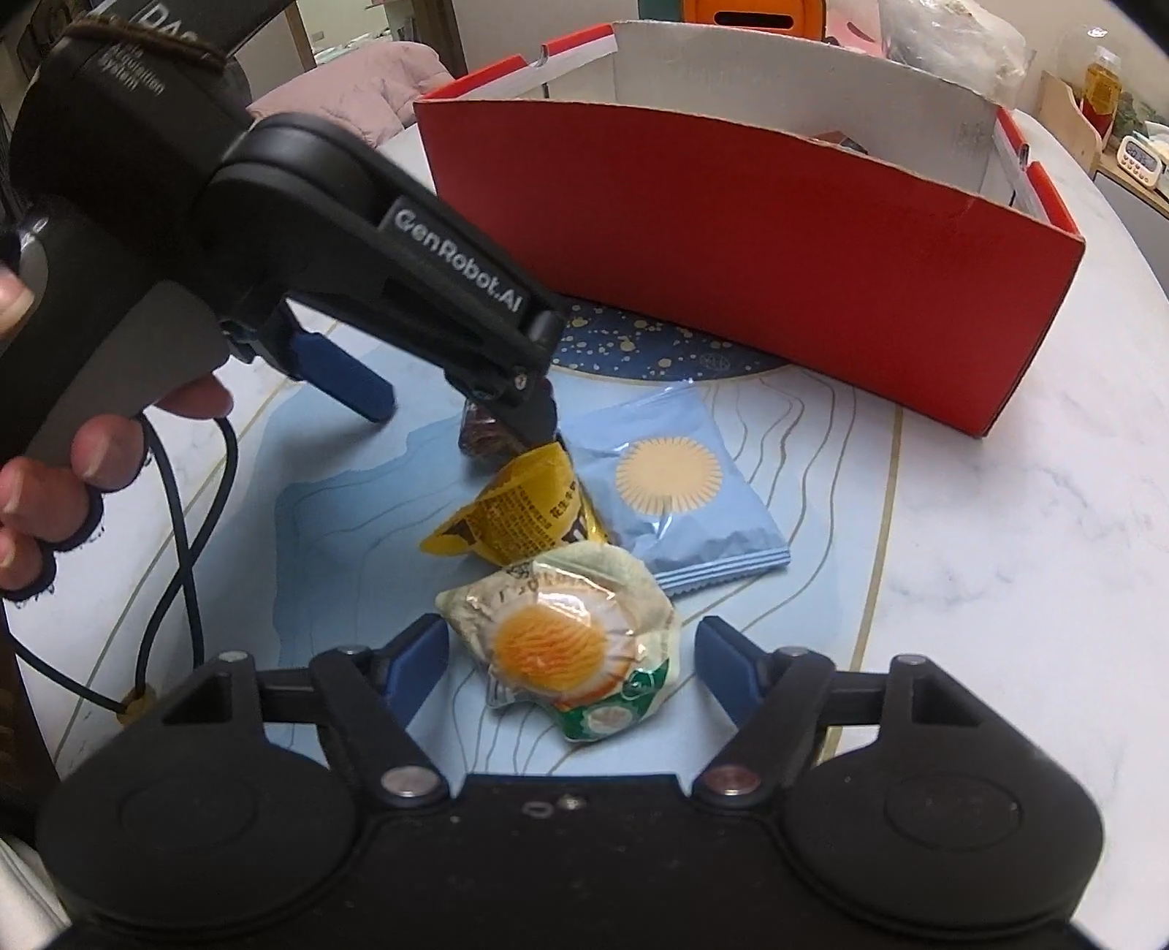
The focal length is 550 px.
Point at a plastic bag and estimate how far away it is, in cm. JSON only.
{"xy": [574, 631], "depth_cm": 13.8}
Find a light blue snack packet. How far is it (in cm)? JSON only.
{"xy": [663, 483], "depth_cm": 17.8}
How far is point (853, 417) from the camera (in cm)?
20.4
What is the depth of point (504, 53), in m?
0.943
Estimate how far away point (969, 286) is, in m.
0.139
